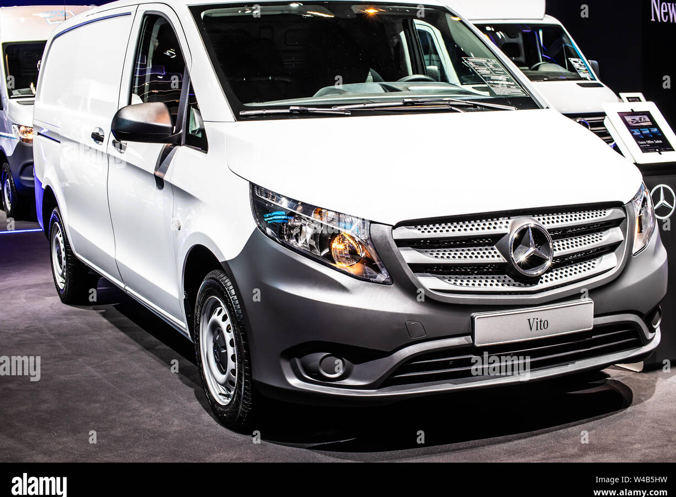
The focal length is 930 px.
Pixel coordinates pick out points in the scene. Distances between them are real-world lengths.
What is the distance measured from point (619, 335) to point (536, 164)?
0.80 meters

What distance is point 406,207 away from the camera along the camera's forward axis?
136 inches

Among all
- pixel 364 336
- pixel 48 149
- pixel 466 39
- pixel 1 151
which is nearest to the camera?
pixel 364 336

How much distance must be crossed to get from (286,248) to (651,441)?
5.70ft

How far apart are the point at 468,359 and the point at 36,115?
4.57m

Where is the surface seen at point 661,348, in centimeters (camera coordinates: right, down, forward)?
(168, 52, 484)

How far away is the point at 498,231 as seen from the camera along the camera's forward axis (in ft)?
11.6

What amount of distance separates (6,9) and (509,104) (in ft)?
28.7

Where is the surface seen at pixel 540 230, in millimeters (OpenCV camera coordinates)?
(778, -68, 3597)

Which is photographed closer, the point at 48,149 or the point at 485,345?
the point at 485,345

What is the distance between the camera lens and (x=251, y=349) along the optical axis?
3701 millimetres

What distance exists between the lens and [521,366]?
11.9 feet

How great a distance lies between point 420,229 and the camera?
11.4 feet

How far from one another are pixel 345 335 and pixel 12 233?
7.57 m

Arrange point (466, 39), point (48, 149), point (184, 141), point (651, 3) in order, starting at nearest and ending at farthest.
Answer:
point (184, 141) < point (466, 39) < point (48, 149) < point (651, 3)

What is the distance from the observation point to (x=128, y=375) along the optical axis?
16.4 feet

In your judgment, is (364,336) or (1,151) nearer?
(364,336)

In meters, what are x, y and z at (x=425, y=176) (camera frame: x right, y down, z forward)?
(0.34, -0.28, 3.64)

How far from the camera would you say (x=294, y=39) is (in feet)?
15.4

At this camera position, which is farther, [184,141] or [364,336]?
[184,141]

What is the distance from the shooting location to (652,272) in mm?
3916

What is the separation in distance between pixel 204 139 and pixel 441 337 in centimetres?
143
